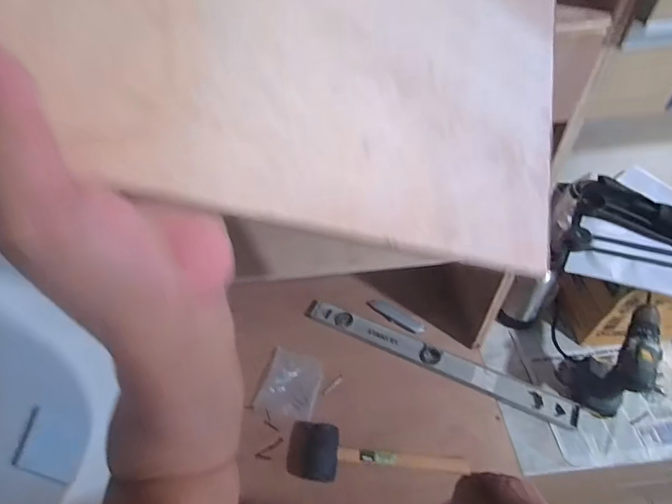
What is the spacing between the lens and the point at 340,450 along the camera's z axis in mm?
792

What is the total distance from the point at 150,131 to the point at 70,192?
1.78 inches

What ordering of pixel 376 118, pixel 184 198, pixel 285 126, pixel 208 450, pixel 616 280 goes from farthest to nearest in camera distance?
pixel 616 280 → pixel 208 450 → pixel 376 118 → pixel 285 126 → pixel 184 198

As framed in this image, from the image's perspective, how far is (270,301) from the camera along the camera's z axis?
1.006m

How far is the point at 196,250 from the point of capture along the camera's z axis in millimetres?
191

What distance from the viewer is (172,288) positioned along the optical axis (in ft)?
0.593

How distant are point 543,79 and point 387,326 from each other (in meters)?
0.721

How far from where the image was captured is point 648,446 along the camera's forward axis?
2.553 feet

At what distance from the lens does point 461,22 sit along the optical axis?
0.289 meters

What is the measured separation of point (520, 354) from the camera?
92.3cm

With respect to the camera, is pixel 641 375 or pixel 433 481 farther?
pixel 433 481

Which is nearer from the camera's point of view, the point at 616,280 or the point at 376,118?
the point at 376,118

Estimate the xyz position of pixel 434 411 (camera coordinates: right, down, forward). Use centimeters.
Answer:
(21.3, 34.4, 85.7)

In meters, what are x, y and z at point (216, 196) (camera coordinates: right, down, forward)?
(-0.059, -0.027, 0.196)

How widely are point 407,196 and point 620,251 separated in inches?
28.63

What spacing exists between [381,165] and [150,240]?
140 mm

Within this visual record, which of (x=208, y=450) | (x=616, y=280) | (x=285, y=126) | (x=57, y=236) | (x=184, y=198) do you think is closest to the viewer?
(x=57, y=236)

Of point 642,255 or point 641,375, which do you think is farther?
point 642,255

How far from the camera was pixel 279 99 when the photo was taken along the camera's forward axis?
0.689 feet

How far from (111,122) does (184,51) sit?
0.050 metres

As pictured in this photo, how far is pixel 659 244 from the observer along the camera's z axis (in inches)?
30.62

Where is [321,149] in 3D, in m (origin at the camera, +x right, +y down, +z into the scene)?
(-0.008, -0.058, 0.224)

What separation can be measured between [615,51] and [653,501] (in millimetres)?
1732
